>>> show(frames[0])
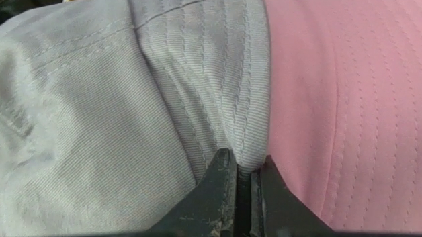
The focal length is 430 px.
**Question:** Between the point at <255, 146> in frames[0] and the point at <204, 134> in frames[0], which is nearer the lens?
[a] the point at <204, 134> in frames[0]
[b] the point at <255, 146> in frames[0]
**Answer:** b

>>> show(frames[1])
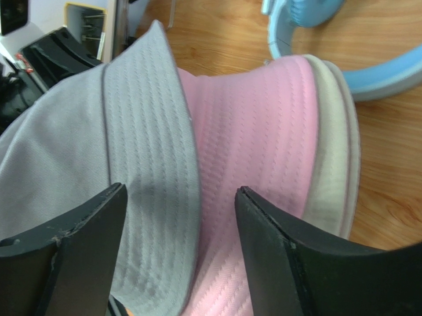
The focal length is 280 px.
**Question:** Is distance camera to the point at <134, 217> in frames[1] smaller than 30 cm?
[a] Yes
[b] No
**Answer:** a

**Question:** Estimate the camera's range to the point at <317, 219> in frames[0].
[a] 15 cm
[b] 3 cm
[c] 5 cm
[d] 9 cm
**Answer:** d

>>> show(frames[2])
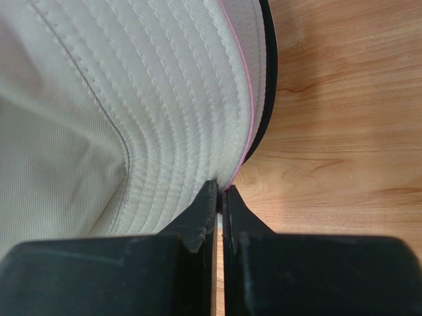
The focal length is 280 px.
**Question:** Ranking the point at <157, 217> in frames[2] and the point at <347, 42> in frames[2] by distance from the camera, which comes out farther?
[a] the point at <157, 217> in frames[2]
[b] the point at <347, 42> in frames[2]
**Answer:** b

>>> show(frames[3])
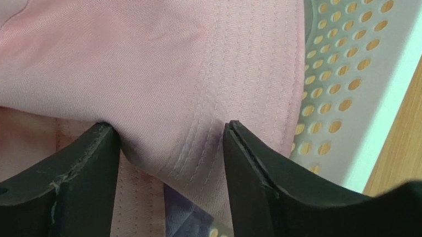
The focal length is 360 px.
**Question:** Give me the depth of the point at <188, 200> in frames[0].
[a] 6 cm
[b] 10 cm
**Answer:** b

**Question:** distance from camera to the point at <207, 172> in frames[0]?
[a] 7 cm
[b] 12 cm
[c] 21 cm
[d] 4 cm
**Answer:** b

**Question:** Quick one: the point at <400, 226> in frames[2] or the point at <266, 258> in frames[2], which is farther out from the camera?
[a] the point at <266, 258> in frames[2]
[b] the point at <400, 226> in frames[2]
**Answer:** b

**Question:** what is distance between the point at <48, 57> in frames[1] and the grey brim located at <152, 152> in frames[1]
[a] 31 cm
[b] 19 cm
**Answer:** b

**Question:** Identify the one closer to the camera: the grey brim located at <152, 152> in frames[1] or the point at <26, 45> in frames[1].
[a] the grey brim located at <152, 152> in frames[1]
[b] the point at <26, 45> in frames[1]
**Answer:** a

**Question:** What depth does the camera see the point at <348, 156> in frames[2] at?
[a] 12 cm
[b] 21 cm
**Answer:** b

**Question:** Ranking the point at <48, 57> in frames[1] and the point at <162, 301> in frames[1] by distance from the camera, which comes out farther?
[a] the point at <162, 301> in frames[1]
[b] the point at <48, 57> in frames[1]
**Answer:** b

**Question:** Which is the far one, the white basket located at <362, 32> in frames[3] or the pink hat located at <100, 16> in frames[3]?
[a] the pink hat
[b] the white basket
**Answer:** b

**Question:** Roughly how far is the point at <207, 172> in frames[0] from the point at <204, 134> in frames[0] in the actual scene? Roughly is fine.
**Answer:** 2 cm

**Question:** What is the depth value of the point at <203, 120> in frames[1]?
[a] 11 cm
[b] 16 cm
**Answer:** b

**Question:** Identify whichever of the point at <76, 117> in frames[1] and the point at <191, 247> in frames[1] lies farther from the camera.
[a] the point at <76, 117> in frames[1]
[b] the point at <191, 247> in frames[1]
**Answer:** a

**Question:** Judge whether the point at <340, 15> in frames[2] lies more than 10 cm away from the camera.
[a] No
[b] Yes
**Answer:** b

